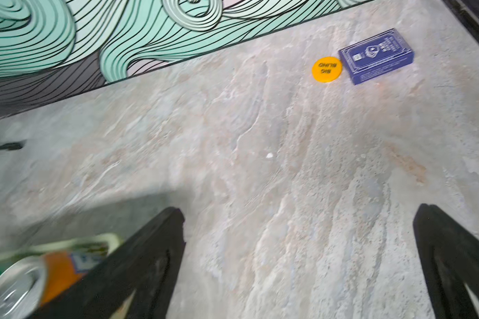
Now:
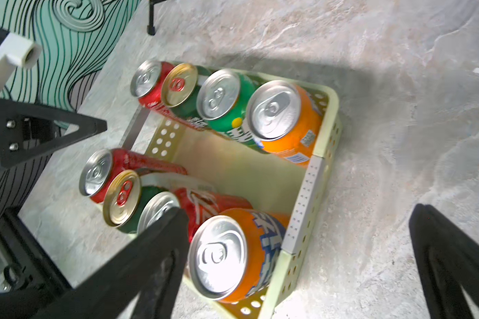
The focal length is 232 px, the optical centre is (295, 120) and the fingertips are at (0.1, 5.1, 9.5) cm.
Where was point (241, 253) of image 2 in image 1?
out of view
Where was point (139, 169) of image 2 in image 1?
out of view
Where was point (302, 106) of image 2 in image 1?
[48, 280]
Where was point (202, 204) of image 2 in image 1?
out of view
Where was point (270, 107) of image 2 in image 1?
[7, 301]
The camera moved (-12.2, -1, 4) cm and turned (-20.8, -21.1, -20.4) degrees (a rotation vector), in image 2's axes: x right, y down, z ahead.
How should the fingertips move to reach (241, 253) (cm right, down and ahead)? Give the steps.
Same point in image 1: out of view, so can't triangulate
Estimated depth ≈ 17.5 cm
Right of the camera ≈ -4.1 cm
Down from the camera ≈ 9.4 cm
From the fingertips = (right, down, depth) − fingertips = (-4.1, 9.4, 17.5) − (0.1, 5.1, 9.5) = (-4.2, 4.3, 8.0) cm
Between the fingers? no
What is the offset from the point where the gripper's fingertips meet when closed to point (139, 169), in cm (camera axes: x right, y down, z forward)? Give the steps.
Same point in image 1: out of view, so can't triangulate
Estimated depth ≈ 27.4 cm
Right of the camera ≈ -18.6 cm
Down from the camera ≈ 5.4 cm
From the fingertips = (right, down, depth) − fingertips = (-18.6, 5.4, 27.4) − (0.1, 5.1, 9.5) = (-18.7, 0.3, 17.9) cm
Between the fingers? no
